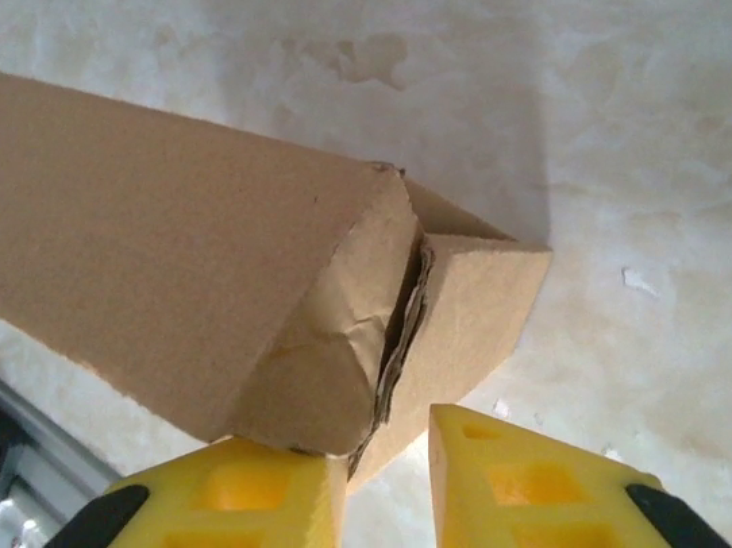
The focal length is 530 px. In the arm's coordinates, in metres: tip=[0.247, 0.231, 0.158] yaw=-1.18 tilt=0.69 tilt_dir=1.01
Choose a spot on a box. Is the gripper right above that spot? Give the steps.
Box: pixel (281, 294)
Spot straight below the gripper: (535, 340)
Offset right in the picture ≈ -0.005 m
Offset up in the picture ≈ 0.024 m
Picture right, in the arm's axes = (cos(yaw), sin(yaw)) = (cos(-1.18), sin(-1.18)) = (0.381, -0.925)
Picture up, in the arm's axes = (-sin(yaw), cos(yaw)) = (0.925, 0.381)
Move = offset right × picture right + offset up × picture up = -0.005 × (0.381, -0.925) + 0.024 × (0.925, 0.381) = (0.020, 0.014) m
New position = tip + move = (0.247, 0.231) + (0.020, 0.014) = (0.267, 0.245) m
Length of the move = √(0.020² + 0.014²) = 0.024 m
Lined up (within 0.02 m)? 0.024 ≥ 0.02, so no
